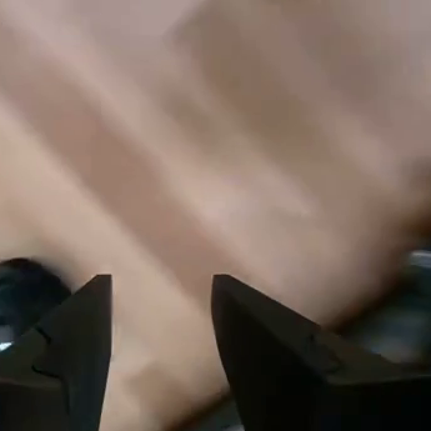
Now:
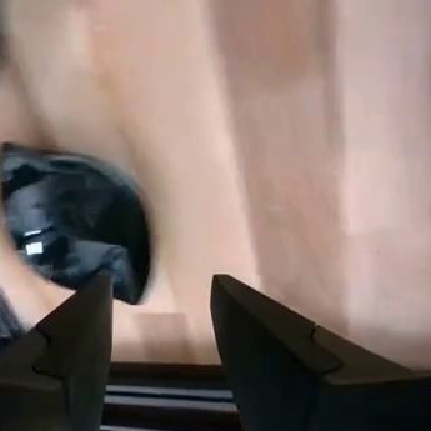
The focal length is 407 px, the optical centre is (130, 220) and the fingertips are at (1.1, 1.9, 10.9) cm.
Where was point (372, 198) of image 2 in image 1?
[204, 190]
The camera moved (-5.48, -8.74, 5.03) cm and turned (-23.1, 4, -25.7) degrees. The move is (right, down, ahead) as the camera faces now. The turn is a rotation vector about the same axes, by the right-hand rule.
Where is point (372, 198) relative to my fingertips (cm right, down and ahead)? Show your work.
Same point in image 1: (204, 190)
Lens distortion: small
Without the rotation = (204, 190) rotated by (23.1, -4, 25.7) degrees = (226, 52)
Disparity in x = 226 - 372 = -146 px
Pixels from centre = 226 - 130 = 96 px
Depth = (focal length * move right - pixels from centre * move ahead) / disparity = (407 * (-5.48) - 96 * 5.03) / (-146) = (-2230.36 - 482.88) / (-146) = -2713.24 / (-146) = 18.6 cm
Right of the camera = (x - centre x) * depth / focal length = (372 - 130) * 18.6 / 407 = 11.1 cm
Down from the camera = (y - centre y) * depth / focal length = (198 - 220) * 18.6 / 407 = -1.0 cm
From the fingertips = (right, down, depth) - fingertips = (11.1, -1.0, 18.6) - (1.1, 1.9, 10.9) = (10.0, -2.9, 7.7) cm
Between the fingers? no
